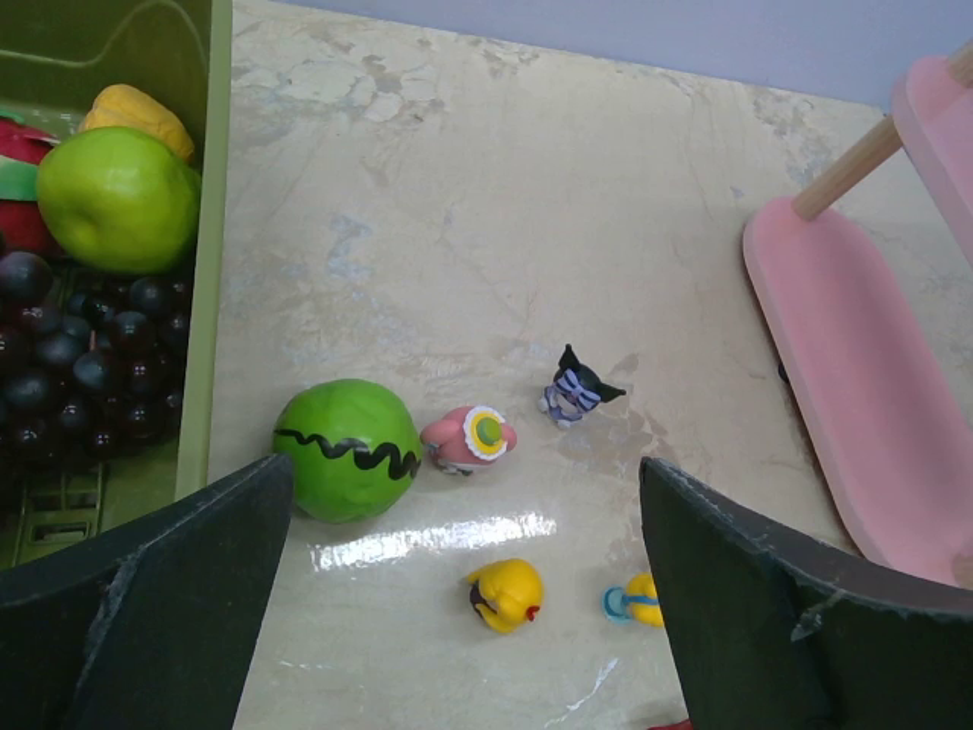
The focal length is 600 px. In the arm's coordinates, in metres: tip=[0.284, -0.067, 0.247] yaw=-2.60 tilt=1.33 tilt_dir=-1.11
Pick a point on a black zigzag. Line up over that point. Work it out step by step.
Black zigzag: pixel (367, 460)
Spot straight below the gripper: (357, 587)
Gap right in the picture ≈ -0.009 m
Gap up in the picture ≈ 0.052 m
Picture right, in the arm's axes = (cos(yaw), sin(yaw)) = (cos(-2.60), sin(-2.60)) = (-0.857, -0.516)
Picture up, in the arm's axes = (-sin(yaw), cos(yaw)) = (0.516, -0.857)
Move = gap right × picture right + gap up × picture up = -0.009 × (-0.857, -0.516) + 0.052 × (0.516, -0.857) = (0.035, -0.040) m
New position = tip + move = (0.284, -0.067) + (0.035, -0.040) = (0.319, -0.107) m
Length of the move = √(0.035² + (-0.040)²) = 0.053 m
Lined up to begin with (within 0.02 m)? 0.053 ≥ 0.02, so no
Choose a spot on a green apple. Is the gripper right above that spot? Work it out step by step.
Green apple: pixel (116, 196)
Spot straight below the gripper: (357, 587)
Gap right in the picture ≈ -0.140 m
Gap up in the picture ≈ 0.152 m
Picture right, in the arm's axes = (cos(yaw), sin(yaw)) = (cos(-2.60), sin(-2.60)) = (-0.857, -0.516)
Picture up, in the arm's axes = (-sin(yaw), cos(yaw)) = (0.516, -0.857)
Move = gap right × picture right + gap up × picture up = -0.140 × (-0.857, -0.516) + 0.152 × (0.516, -0.857) = (0.198, -0.058) m
New position = tip + move = (0.284, -0.067) + (0.198, -0.058) = (0.482, -0.125) m
Length of the move = √(0.198² + (-0.058)²) = 0.206 m
Lined up (within 0.02 m)? 0.206 ≥ 0.02, so no
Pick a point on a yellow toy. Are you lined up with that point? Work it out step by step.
Yellow toy: pixel (505, 589)
Spot straight below the gripper: (357, 587)
Gap right in the picture ≈ 0.075 m
Gap up in the picture ≈ -0.004 m
Picture right, in the arm's axes = (cos(yaw), sin(yaw)) = (cos(-2.60), sin(-2.60)) = (-0.857, -0.516)
Picture up, in the arm's axes = (-sin(yaw), cos(yaw)) = (0.516, -0.857)
Move = gap right × picture right + gap up × picture up = 0.075 × (-0.857, -0.516) + (-0.004) × (0.516, -0.857) = (-0.066, -0.035) m
New position = tip + move = (0.284, -0.067) + (-0.066, -0.035) = (0.218, -0.102) m
Length of the move = √((-0.066)² + (-0.035)²) = 0.075 m
Lined up (within 0.02 m)? 0.075 ≥ 0.02, so no
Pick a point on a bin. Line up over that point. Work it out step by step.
Bin: pixel (163, 46)
Spot straight below the gripper: (357, 587)
Gap right in the picture ≈ -0.151 m
Gap up in the picture ≈ 0.278 m
Picture right, in the arm's axes = (cos(yaw), sin(yaw)) = (cos(-2.60), sin(-2.60)) = (-0.857, -0.516)
Picture up, in the arm's axes = (-sin(yaw), cos(yaw)) = (0.516, -0.857)
Move = gap right × picture right + gap up × picture up = -0.151 × (-0.857, -0.516) + 0.278 × (0.516, -0.857) = (0.273, -0.160) m
New position = tip + move = (0.284, -0.067) + (0.273, -0.160) = (0.557, -0.227) m
Length of the move = √(0.273² + (-0.160)²) = 0.316 m
Lined up to begin with (within 0.02 m)? 0.316 ≥ 0.02, so no
